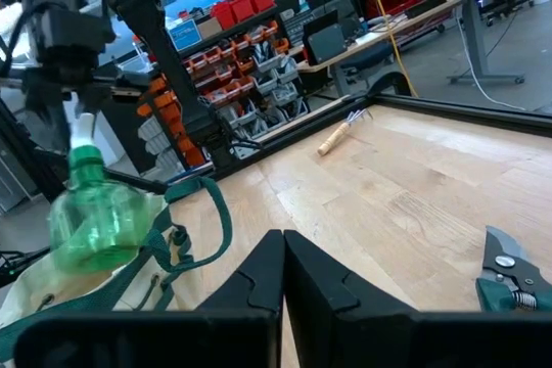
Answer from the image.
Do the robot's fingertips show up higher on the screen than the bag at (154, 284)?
yes
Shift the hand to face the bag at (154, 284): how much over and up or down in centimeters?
left by 7.9 cm and down by 9.4 cm
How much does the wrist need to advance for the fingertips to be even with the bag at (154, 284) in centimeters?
around 10.1 cm
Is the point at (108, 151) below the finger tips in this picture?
no
